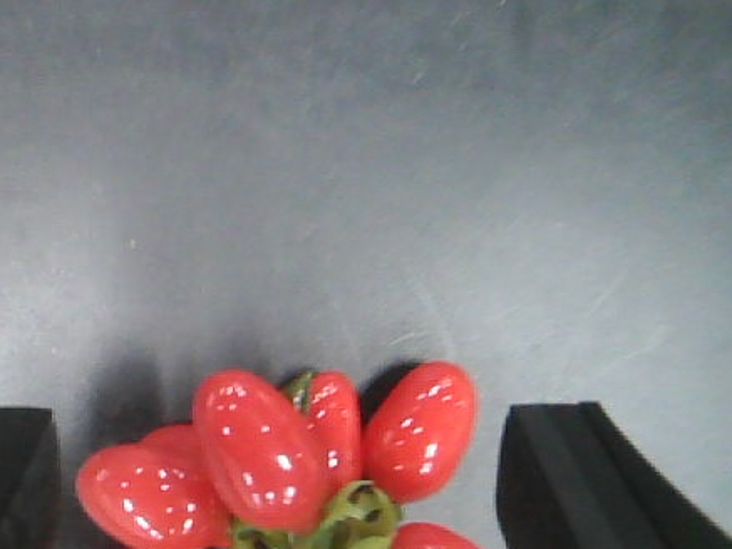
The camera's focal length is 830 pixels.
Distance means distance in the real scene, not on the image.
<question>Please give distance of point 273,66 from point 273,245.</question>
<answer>approximately 4.6 cm</answer>
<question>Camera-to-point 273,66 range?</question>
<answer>approximately 20.4 cm</answer>
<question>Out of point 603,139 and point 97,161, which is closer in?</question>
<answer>point 97,161</answer>
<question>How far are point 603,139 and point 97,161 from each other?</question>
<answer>approximately 12.9 cm</answer>
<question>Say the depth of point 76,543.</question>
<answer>approximately 17.7 cm</answer>
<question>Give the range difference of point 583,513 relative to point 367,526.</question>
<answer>approximately -6.7 cm</answer>
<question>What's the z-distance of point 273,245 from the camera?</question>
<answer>approximately 19.8 cm</answer>
